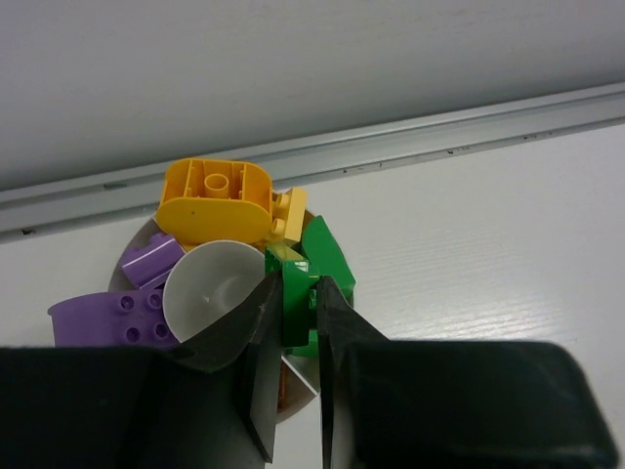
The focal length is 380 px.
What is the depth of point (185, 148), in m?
0.371
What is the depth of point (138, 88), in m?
0.294
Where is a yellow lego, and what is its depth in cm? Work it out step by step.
Pixel: (213, 199)
Edge pixels: (160, 204), (271, 204)
Size in pixels = 271 - 160 = 111 px
Actual size ≈ 5.8 cm
Depth = focal length · actual size / size in pixels = 380 · 5.8 / 111 = 19.9 cm
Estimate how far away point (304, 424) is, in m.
0.293
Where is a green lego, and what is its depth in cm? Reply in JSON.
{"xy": [319, 246], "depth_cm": 21.2}
